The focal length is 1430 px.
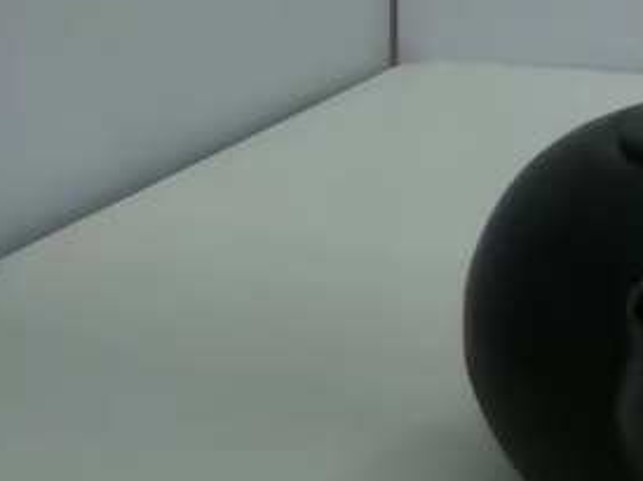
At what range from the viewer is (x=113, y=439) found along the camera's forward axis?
0.382m

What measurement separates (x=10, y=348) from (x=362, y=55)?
0.356 metres

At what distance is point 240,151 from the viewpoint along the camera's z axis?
0.640m

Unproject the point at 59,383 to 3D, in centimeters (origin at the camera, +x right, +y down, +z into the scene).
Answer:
(-7.7, 4.2, 41.7)

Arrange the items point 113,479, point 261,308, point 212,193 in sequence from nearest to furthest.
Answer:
point 113,479 < point 261,308 < point 212,193

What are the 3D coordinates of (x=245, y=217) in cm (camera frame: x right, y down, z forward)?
(-2.9, -0.9, 55.6)

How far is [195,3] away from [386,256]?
167mm

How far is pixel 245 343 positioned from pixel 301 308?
1.26 inches

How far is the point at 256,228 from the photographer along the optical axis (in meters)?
0.541

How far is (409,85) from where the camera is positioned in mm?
739

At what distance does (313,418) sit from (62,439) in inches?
2.72

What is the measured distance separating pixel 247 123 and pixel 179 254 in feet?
0.521

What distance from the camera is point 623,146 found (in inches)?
12.75

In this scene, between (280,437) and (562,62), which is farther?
(562,62)

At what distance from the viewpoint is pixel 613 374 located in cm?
29.2

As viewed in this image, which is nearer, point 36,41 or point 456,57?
point 36,41

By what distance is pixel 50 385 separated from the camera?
415 mm

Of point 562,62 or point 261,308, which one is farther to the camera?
point 562,62

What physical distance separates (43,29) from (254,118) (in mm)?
161

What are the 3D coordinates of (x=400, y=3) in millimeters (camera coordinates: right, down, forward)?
(41, -125, 776)

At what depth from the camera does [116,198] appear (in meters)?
0.584

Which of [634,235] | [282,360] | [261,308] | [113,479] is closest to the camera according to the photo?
[634,235]

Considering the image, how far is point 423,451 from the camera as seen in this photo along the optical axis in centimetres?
37.3
